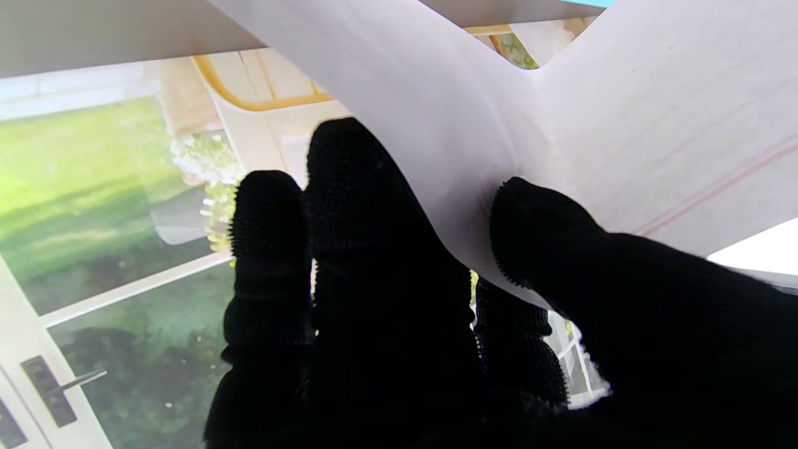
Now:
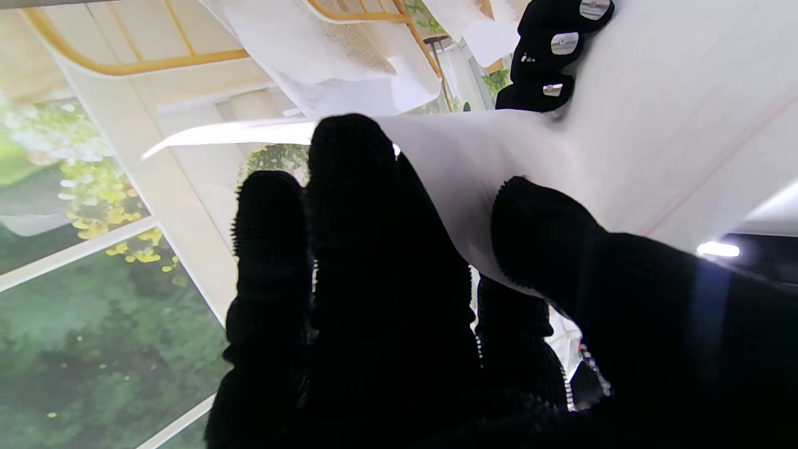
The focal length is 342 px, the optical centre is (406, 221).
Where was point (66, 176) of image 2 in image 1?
[208, 196]
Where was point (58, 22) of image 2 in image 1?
[218, 67]
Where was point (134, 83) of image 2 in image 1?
[267, 118]
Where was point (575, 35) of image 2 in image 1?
moved
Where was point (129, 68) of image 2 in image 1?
[265, 105]
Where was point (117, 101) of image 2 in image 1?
[253, 133]
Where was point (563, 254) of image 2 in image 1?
on the gripper
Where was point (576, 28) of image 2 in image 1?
moved
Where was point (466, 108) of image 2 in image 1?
hidden
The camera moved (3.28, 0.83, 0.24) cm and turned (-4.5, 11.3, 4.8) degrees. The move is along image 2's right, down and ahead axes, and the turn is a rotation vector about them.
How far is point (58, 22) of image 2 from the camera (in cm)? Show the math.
Same point in image 1: (218, 67)
Lens distortion: too large to triangulate
Depth: about 31.3 cm
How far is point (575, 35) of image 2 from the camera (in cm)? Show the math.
Same point in image 1: it moved, so can't triangulate
Depth: about 17.0 cm
